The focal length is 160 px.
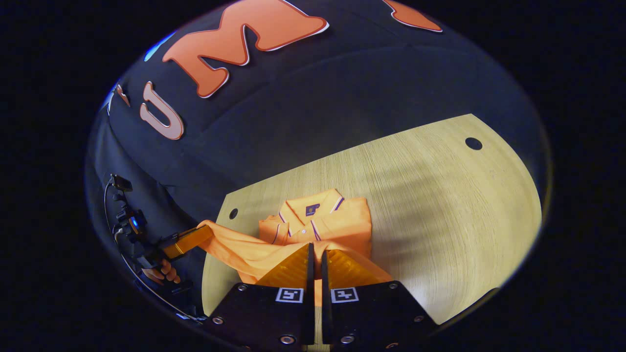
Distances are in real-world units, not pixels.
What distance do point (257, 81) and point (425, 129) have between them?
0.465 metres

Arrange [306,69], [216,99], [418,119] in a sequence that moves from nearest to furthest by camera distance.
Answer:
[306,69]
[216,99]
[418,119]

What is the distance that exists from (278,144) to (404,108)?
374 mm

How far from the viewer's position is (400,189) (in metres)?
0.290

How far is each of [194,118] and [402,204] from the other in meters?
0.581

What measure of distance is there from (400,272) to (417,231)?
84 millimetres

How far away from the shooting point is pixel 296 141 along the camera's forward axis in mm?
432

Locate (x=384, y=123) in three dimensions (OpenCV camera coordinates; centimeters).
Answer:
(19.1, -17.3, 37.4)

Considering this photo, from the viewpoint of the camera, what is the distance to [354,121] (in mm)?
372

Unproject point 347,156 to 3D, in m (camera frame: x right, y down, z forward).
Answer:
(0.097, -0.078, 0.441)

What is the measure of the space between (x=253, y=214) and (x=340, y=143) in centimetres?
36.9

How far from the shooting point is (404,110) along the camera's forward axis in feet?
1.075

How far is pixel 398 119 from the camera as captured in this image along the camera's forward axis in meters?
0.354

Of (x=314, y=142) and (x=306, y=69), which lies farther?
(x=314, y=142)

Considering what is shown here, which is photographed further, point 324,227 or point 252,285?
point 324,227

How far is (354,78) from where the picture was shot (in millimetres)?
265

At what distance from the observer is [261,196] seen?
1.681 ft

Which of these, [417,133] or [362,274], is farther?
[417,133]

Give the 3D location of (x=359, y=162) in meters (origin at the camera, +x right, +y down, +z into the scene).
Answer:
(0.122, -0.054, 0.404)

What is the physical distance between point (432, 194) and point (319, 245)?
0.249m

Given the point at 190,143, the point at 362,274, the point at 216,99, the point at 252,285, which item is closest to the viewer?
the point at 252,285

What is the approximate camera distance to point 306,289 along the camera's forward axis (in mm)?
71

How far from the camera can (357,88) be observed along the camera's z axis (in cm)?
28.7
